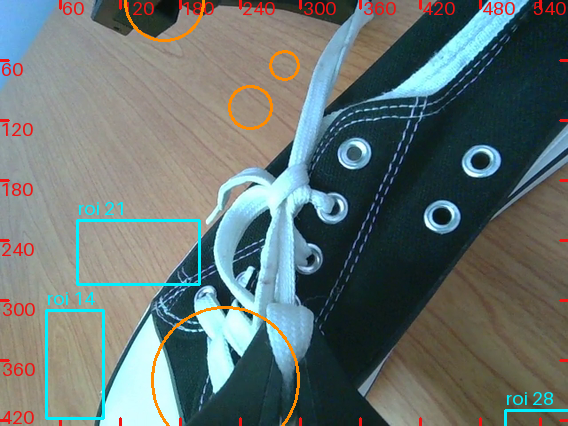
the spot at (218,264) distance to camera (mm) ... 108
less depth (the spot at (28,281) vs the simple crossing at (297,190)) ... simple crossing at (297,190)
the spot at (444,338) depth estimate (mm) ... 114
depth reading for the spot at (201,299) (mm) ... 127
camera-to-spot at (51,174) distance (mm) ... 300
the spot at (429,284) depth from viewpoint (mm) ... 94
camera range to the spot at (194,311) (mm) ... 126
